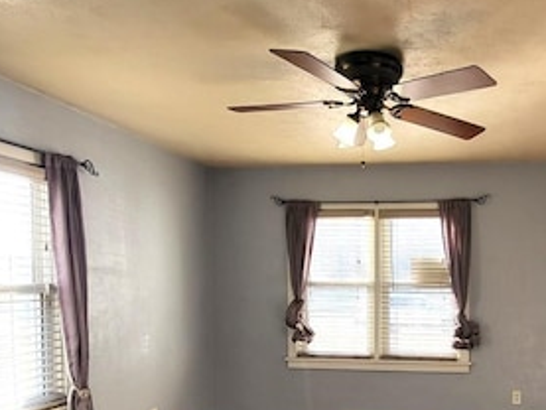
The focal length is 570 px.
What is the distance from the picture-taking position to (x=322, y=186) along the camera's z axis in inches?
215

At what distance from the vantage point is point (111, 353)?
13.6 feet

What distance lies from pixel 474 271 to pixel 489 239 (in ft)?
1.05

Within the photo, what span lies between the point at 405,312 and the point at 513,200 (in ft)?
4.69

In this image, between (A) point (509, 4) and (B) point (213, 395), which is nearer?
(A) point (509, 4)

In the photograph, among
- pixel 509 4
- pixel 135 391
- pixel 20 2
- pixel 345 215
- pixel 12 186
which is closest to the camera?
pixel 509 4

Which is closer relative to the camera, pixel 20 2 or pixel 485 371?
pixel 20 2

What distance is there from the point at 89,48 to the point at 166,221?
2247 millimetres

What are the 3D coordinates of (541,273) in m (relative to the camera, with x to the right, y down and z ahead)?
(2.39, 0.59, 4.72)

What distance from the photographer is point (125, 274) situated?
4402 millimetres

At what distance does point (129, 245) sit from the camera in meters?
4.47

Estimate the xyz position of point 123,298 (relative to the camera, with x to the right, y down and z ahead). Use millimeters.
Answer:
(-1042, 702, 4351)

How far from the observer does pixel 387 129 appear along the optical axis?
109 inches

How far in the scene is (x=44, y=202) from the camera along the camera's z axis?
12.2 feet

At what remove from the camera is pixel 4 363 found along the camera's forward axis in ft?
10.9

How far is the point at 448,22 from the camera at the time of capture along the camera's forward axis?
232 centimetres

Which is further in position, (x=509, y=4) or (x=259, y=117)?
(x=259, y=117)

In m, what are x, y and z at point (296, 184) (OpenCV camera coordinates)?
(0.25, -0.17, 5.54)

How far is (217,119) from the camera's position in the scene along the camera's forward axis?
13.0ft

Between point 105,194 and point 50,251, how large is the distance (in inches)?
26.6

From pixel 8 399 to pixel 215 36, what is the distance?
7.29 ft

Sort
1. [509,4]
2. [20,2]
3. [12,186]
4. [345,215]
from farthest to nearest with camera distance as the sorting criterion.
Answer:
[345,215]
[12,186]
[20,2]
[509,4]

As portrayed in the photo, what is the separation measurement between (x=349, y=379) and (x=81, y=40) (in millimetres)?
3608
